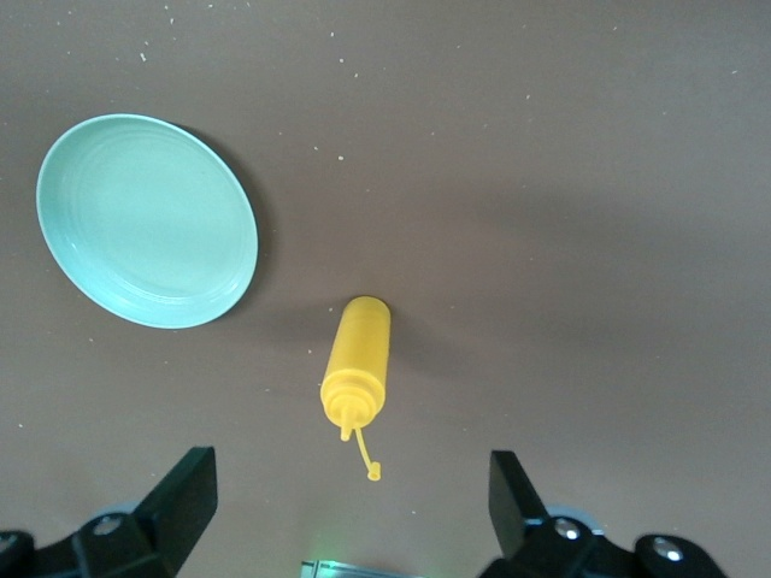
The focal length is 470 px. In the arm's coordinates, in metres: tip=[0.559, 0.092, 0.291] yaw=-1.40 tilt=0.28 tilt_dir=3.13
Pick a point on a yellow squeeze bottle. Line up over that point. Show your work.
Yellow squeeze bottle: at (354, 378)
Where the gripper would land: (389, 233)
Error right in the image ≈ -0.020 m
Error up in the image ≈ -0.070 m
Image right, in the arm's axes = (cos(yaw), sin(yaw)) = (cos(-1.40), sin(-1.40)) = (0.170, -0.985)
Image up, in the arm's axes = (-sin(yaw), cos(yaw)) = (0.985, 0.170)
Move = error right × image right + error up × image up = -0.020 × (0.170, -0.985) + (-0.070) × (0.985, 0.170) = (-0.072, 0.008) m
Target = tip + move = (0.559, 0.092) + (-0.072, 0.008) = (0.487, 0.100) m
Length of the move = √((-0.072)² + 0.008²) = 0.072 m
Lined up before moving (within 0.02 m)? 0.072 ≥ 0.02, so no
